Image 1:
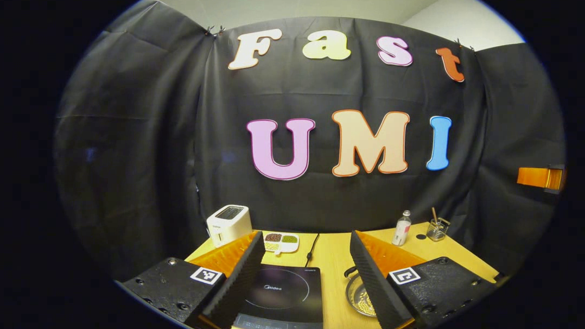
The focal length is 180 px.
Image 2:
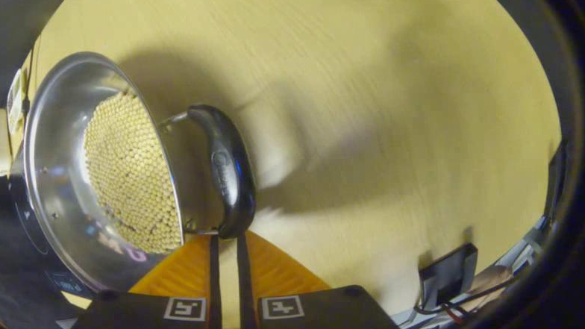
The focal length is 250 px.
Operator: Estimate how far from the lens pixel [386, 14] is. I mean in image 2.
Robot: 5.9 in.
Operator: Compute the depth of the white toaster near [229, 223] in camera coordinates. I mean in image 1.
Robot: 22.8 in.
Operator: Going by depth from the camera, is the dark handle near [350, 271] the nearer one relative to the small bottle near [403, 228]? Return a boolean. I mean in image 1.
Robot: True
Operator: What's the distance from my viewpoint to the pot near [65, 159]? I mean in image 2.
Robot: 7.9 in.
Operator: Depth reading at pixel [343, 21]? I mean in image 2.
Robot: 6.2 in.
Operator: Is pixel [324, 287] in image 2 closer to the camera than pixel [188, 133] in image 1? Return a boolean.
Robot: True
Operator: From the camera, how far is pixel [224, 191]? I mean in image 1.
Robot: 31.6 in.
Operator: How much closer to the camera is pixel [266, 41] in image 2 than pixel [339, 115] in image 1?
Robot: 18.9 in.
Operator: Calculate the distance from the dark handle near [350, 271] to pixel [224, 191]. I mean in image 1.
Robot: 26.5 in.
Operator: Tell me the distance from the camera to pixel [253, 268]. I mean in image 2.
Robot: 4.0 in.
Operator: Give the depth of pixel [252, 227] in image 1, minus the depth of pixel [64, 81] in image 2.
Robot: 26.0 in.
